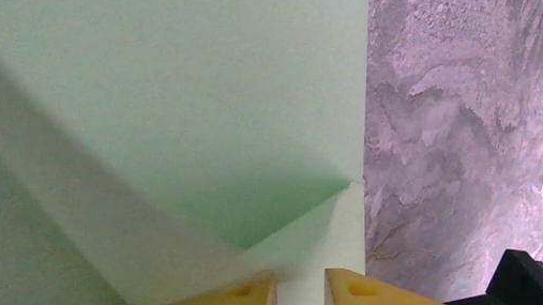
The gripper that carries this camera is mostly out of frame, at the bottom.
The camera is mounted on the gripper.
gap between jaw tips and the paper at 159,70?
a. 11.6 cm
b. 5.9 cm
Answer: b
